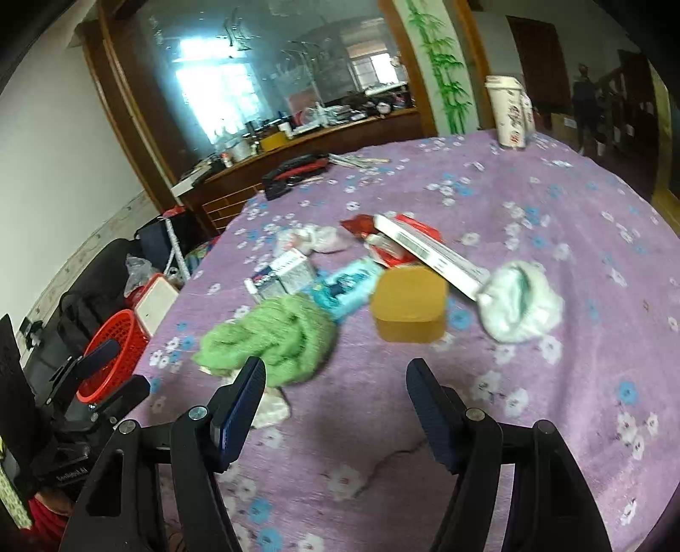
Looking at this photo, what's the depth of point <521, 397>? -> 13.9 cm
Looking at this photo, what's the depth of point <527, 348>? -> 16.2 cm
Looking at this photo, what's the depth of point <445, 306>? -> 18.8 cm
Looking at this photo, what's the depth of point <493, 296>? -> 17.7 cm
